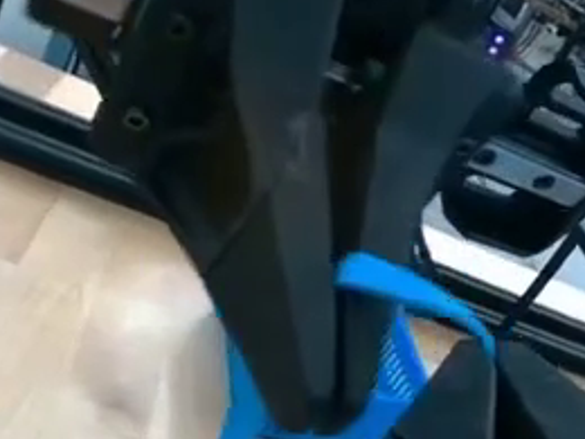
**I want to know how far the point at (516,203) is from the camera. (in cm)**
~20.6 centimetres

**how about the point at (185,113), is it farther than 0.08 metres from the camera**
yes

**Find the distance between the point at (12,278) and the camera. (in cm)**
~45.2 centimetres

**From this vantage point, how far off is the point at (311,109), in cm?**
~13.2 centimetres

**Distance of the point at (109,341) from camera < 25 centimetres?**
no

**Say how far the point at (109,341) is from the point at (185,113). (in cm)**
~31.4 centimetres

